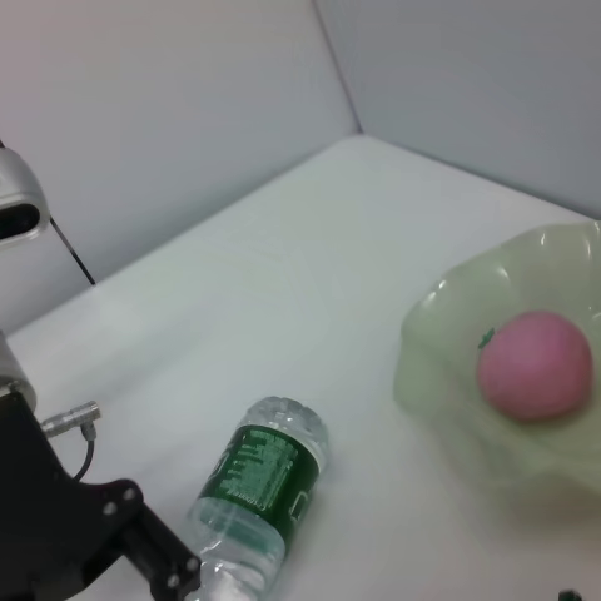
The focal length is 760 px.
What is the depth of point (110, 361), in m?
0.69
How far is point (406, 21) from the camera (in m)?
0.68
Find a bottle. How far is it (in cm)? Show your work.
Pixel: (248, 510)
Endpoints: (205, 485), (297, 525)
Span in pixels = √((297 - 205)² + (525 - 485)²) = 100 px
Actual span ≈ 5.7 cm
Distance from the camera = focal length × actual span / span in pixels = 760 × 5.7 / 100 = 43.3 cm
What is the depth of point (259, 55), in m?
0.81
